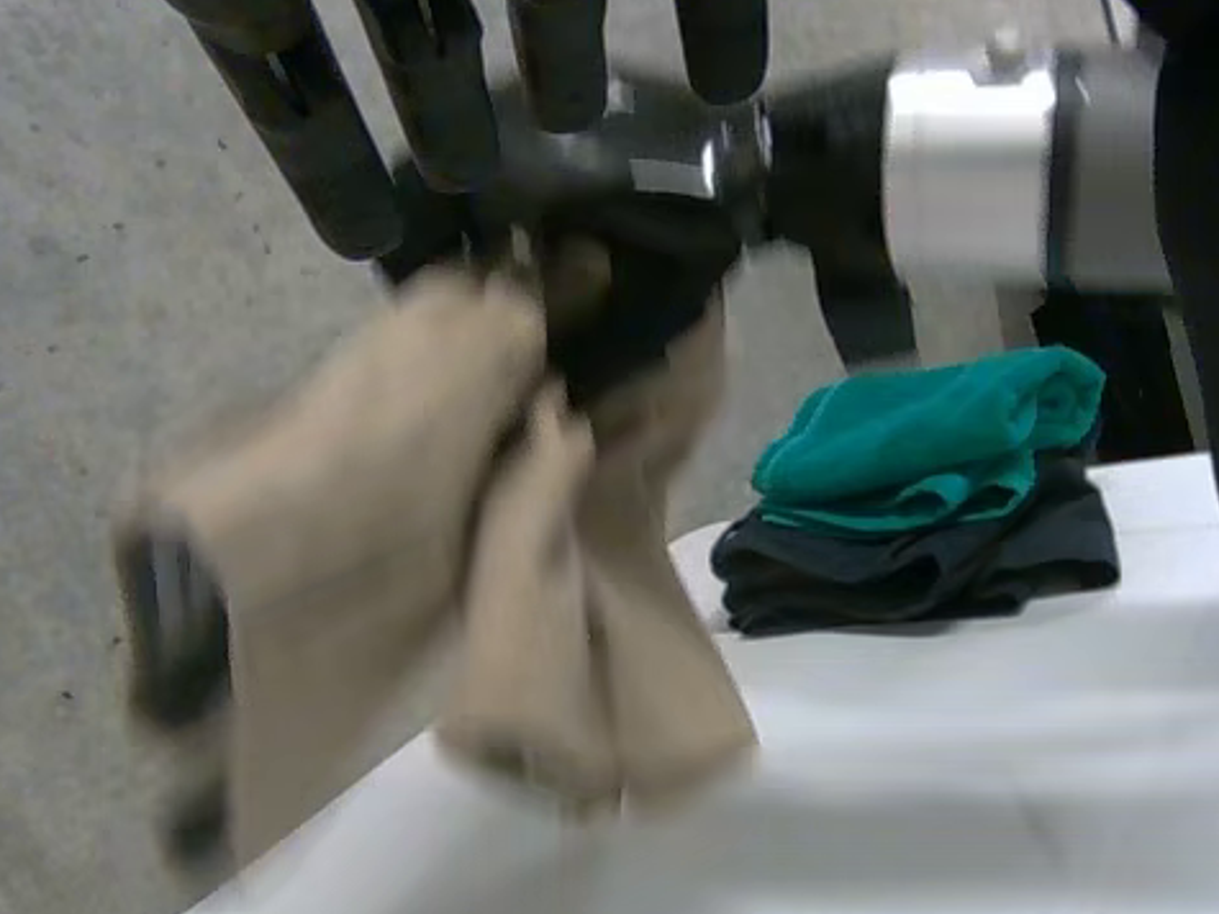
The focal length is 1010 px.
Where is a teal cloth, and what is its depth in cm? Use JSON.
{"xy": [886, 453], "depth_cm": 63.2}
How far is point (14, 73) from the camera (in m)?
0.60
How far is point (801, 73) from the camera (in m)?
1.33
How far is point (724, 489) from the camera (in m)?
1.09
